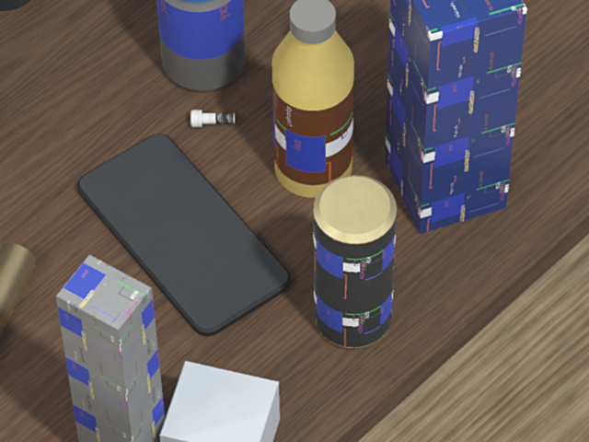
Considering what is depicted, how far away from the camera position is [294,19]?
1.676m

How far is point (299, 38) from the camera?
5.514 ft

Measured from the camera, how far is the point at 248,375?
1.664m

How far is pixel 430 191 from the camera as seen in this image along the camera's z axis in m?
1.746

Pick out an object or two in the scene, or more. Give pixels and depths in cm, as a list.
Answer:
- bottle (312,100): 171.1 cm
- bolt (209,118): 183.2 cm

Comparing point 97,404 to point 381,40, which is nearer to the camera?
point 97,404

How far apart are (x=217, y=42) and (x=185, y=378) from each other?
0.887ft

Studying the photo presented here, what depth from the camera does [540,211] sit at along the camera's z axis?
179.6 cm

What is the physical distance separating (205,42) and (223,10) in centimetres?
3.3

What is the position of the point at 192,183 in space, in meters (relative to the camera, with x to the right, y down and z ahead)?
(-0.071, -0.026, 1.801)

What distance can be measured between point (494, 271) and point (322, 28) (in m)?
0.221

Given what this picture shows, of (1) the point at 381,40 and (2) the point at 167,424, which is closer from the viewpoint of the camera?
(2) the point at 167,424

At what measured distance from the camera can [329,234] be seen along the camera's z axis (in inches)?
64.11

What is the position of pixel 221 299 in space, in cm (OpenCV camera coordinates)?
(-5.0, 5.3, 174.6)

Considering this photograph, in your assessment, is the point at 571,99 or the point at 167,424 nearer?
the point at 167,424

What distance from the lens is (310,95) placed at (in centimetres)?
170.6

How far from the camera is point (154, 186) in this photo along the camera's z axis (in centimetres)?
180.0

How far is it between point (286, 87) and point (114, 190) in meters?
0.164
